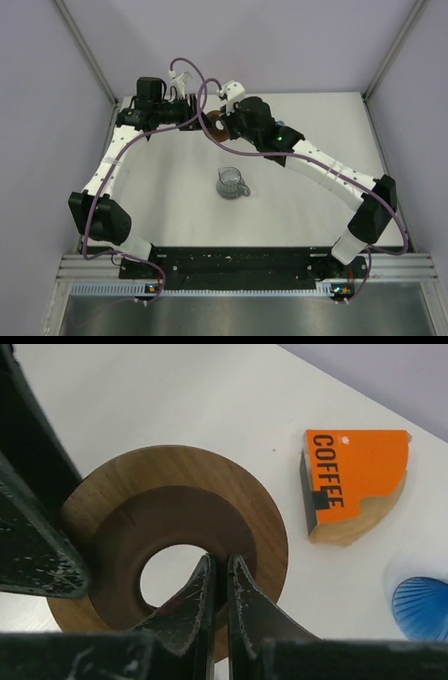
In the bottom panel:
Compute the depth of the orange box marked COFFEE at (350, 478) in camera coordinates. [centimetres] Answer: 42 cm
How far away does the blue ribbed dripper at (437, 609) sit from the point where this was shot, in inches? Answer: 16 in
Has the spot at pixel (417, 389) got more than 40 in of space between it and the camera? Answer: no
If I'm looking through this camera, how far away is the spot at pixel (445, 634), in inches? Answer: 16 in
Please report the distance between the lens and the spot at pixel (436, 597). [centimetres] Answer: 42 cm
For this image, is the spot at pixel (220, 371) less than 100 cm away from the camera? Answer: yes
